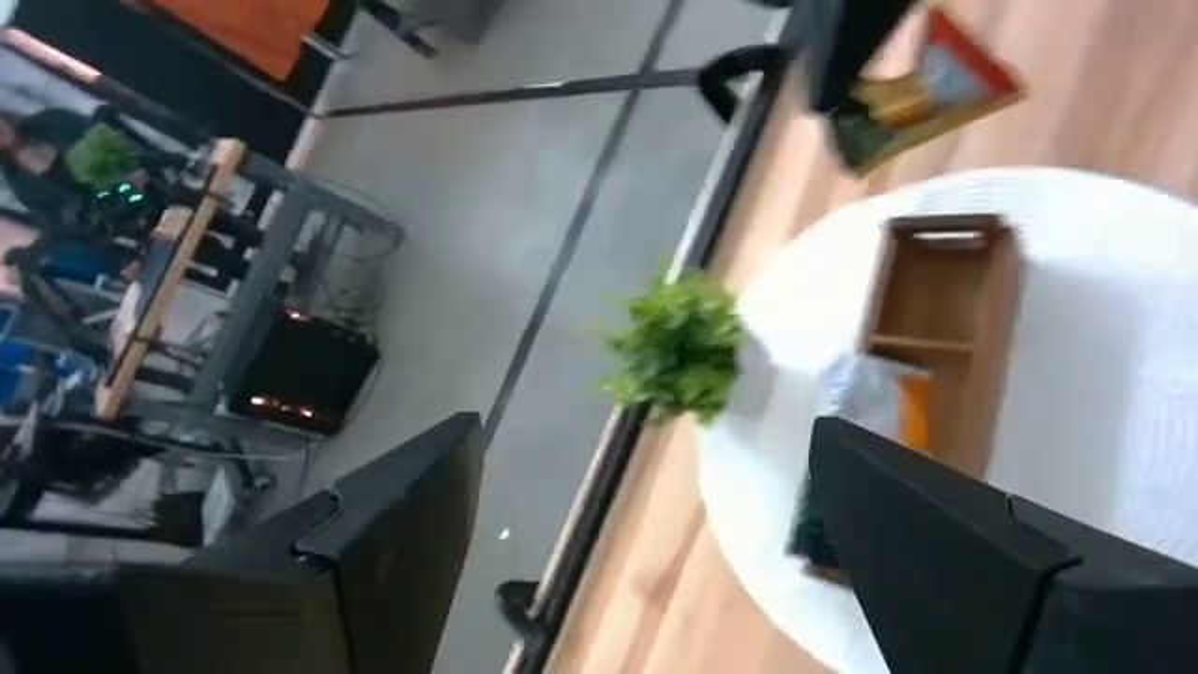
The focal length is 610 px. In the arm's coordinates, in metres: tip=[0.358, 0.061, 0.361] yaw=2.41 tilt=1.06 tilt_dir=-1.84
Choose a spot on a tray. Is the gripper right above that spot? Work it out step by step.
Tray: pixel (946, 330)
Spot straight below the gripper: (1007, 625)
Error right in the picture ~ 0.022 m, ignoring height (the point only appears left of the landing spot because of the viewpoint)
Error up in the picture ~ 0.176 m
Picture right, in the arm's axes = (cos(yaw), sin(yaw)) = (cos(2.41), sin(2.41)) = (-0.744, 0.668)
Picture up, in the arm's axes = (-sin(yaw), cos(yaw)) = (-0.668, -0.744)
Move = error right * picture right + error up * picture up = 0.022 * (-0.744, 0.668) + 0.176 * (-0.668, -0.744) = (-0.134, -0.116) m
New position = tip + move = (0.358, 0.061) + (-0.134, -0.116) = (0.224, -0.055) m
Length of the move = sqrt((-0.134)**2 + (-0.116)**2) = 0.177 m
Lined up (within 0.02 m)? 0.177 >= 0.02, so no
